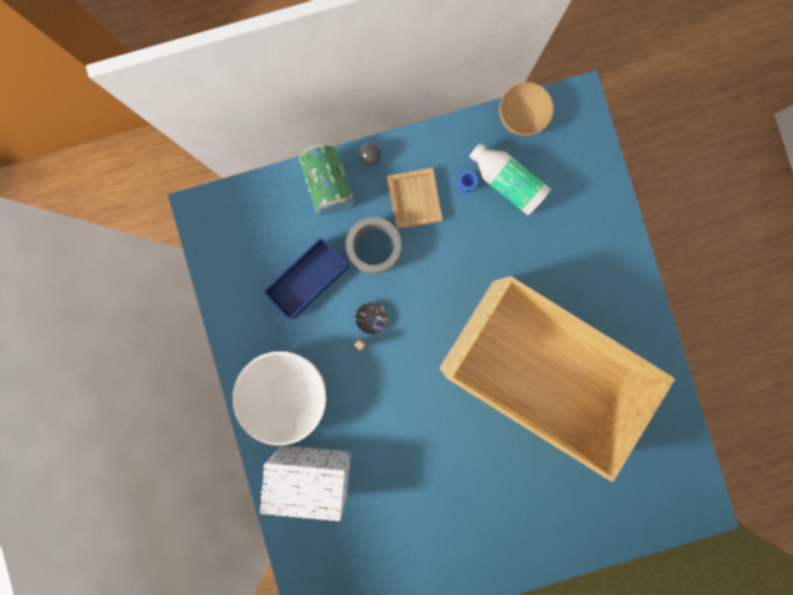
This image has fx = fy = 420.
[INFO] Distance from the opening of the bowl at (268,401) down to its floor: 6.7 centimetres
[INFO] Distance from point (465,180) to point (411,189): 10.6 centimetres
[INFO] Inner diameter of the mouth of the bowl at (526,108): 9.6 centimetres
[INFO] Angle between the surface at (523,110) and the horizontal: 1 degree
